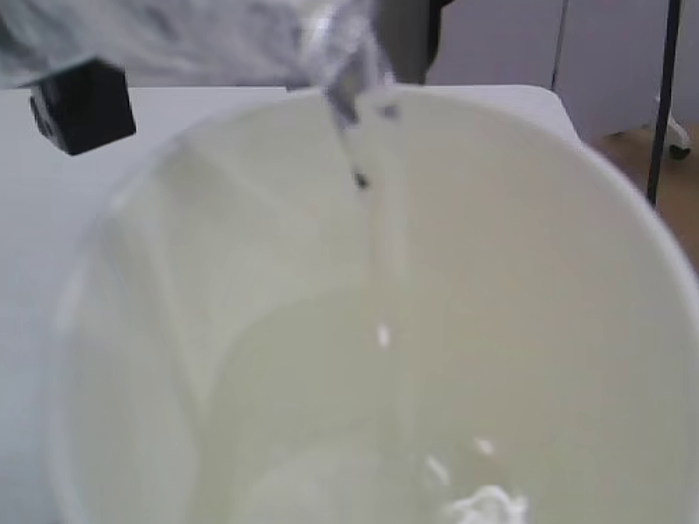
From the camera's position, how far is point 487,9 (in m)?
1.442

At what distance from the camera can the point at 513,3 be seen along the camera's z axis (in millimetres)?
1446

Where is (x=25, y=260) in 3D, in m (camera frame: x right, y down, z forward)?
(-0.166, -0.001, 0.358)

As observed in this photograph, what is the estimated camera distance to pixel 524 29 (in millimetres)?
1485

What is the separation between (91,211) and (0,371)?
127 mm

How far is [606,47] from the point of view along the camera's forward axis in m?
1.555

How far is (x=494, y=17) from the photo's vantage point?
145.6 cm

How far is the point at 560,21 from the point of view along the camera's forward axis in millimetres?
1492

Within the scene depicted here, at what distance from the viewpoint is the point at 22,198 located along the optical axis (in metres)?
0.411

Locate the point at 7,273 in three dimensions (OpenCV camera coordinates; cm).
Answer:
(-17.1, 0.6, 34.9)

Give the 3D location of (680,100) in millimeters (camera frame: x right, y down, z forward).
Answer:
(868, -423, 1793)

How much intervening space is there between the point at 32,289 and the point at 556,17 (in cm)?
140.3

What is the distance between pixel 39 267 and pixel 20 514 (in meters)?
0.150

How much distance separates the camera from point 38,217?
1.286 feet

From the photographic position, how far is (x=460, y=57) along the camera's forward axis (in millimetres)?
1501
